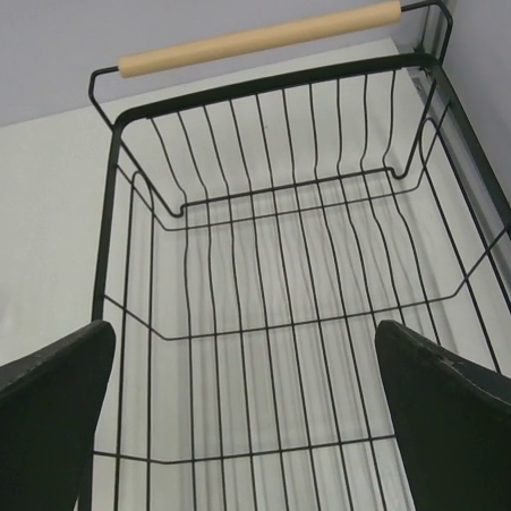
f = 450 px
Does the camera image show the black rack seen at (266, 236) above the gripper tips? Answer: Yes
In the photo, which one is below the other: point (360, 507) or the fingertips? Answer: Point (360, 507)
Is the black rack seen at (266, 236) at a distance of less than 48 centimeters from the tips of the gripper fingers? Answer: Yes
